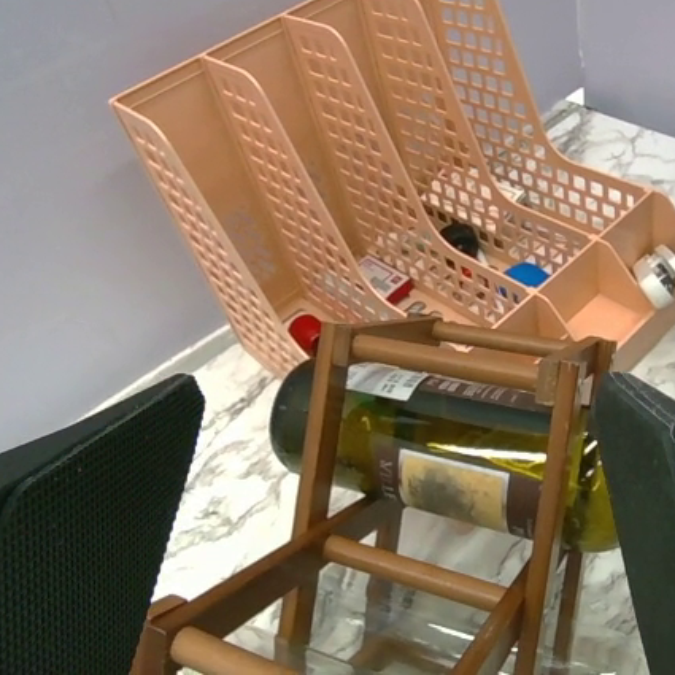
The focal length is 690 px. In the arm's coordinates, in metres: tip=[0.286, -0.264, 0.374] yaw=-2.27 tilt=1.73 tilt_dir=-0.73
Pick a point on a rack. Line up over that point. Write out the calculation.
Rack: at (186, 628)
Going straight down, the gripper lands: below the picture
Error right in the picture ≈ -0.107 m
Error up in the picture ≈ 0.012 m
Picture right, in the arm's axes = (cos(yaw), sin(yaw)) = (cos(-2.27), sin(-2.27)) = (-0.644, -0.765)
Picture up, in the arm's axes = (-sin(yaw), cos(yaw)) = (0.765, -0.644)
Move = error right × picture right + error up × picture up = -0.107 × (-0.644, -0.765) + 0.012 × (0.765, -0.644) = (0.078, 0.074) m
New position = tip + move = (0.286, -0.264) + (0.078, 0.074) = (0.364, -0.190) m
Distance to move = √(0.078² + 0.074²) = 0.108 m
Lined up before the move (within 0.02 m)? 0.108 ≥ 0.02, so no
